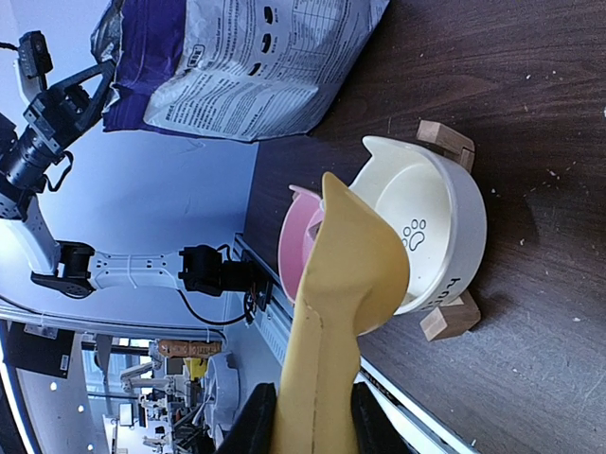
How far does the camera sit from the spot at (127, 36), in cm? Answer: 20.0 cm.
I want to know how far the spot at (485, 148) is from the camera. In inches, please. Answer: 8.4 in.
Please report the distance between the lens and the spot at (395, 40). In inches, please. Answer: 12.6 in.
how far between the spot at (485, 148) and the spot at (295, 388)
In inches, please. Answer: 8.6 in.
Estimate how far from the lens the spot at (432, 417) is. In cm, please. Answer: 22.0 cm.
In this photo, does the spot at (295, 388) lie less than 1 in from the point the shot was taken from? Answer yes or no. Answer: No.
